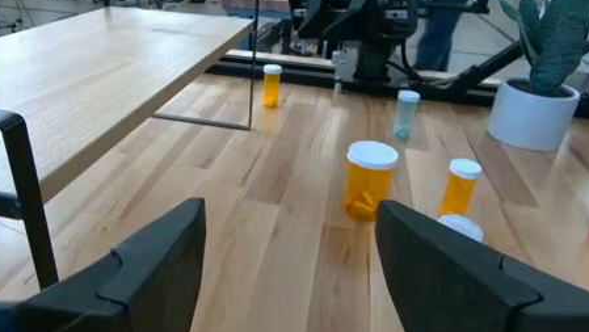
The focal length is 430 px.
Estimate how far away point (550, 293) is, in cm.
6.1
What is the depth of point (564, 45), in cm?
50.8
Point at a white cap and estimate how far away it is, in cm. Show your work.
Pixel: (371, 155)
Opposite edges: (348, 151), (397, 158)
Apparent span = √((397 - 348)² + (158 - 151)²) = 49 px
Physical span ≈ 4.4 cm
Distance from the camera = focal length · physical span / apparent span = 430 · 4.4 / 49 = 38.6 cm
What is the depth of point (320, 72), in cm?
77.6
